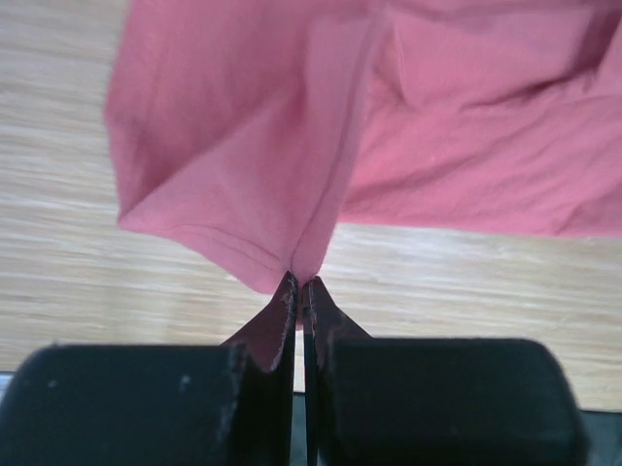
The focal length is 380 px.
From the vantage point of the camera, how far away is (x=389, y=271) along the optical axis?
325mm

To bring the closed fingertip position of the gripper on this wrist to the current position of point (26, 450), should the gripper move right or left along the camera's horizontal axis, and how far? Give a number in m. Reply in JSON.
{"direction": "left", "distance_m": 0.018}

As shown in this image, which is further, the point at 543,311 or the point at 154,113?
the point at 543,311

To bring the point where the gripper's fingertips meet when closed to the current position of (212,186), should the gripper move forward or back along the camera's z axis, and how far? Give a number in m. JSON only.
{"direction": "forward", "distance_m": 0.099}

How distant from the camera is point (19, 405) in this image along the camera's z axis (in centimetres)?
3.0

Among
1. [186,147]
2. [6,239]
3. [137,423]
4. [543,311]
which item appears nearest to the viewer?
[137,423]

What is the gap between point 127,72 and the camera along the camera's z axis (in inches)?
9.92

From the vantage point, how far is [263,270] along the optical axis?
0.923 feet

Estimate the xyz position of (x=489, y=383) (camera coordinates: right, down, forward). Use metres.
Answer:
(0.015, 0.013, 0.032)

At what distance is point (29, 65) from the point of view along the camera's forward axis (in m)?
0.25

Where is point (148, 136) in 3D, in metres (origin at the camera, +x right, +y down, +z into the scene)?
(-0.112, -0.068, 0.259)

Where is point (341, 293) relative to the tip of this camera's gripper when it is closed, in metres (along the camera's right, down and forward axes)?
(0.029, 0.032, 0.180)

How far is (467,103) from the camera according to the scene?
26.6cm

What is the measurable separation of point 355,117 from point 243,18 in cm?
9.6

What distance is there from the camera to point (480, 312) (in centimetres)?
34.7

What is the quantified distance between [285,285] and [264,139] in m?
0.14

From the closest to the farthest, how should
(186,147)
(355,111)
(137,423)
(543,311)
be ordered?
(137,423), (355,111), (186,147), (543,311)

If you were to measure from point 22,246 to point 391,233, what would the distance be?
0.29 meters

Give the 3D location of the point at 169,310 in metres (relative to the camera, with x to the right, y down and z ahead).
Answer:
(-0.122, 0.064, 0.325)

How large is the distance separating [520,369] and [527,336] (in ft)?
1.27

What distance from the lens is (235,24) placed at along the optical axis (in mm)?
245

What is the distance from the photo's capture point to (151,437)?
0.095 feet

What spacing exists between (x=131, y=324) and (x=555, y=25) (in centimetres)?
39.1

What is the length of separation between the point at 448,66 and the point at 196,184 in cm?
18.3

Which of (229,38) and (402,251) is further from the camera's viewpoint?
(402,251)

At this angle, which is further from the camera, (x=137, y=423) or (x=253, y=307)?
(x=253, y=307)

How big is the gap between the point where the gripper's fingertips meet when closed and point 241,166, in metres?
0.12
